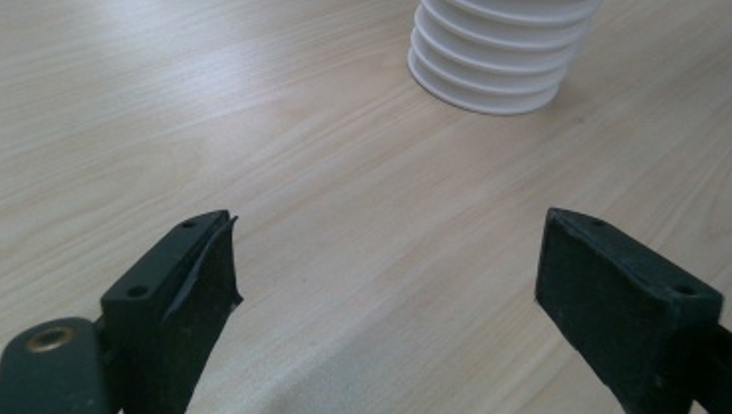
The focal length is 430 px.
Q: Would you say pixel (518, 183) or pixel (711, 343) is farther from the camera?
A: In this photo, of pixel (518, 183) and pixel (711, 343), the more distant one is pixel (518, 183).
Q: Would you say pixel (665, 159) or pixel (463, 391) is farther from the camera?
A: In this photo, of pixel (665, 159) and pixel (463, 391), the more distant one is pixel (665, 159).
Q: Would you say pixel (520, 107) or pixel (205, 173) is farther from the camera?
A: In this photo, of pixel (520, 107) and pixel (205, 173), the more distant one is pixel (520, 107).
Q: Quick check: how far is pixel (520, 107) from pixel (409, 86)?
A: The vector from pixel (520, 107) to pixel (409, 86) has a length of 61 mm.
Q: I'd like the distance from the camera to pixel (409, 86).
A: The depth of pixel (409, 86) is 244 mm.
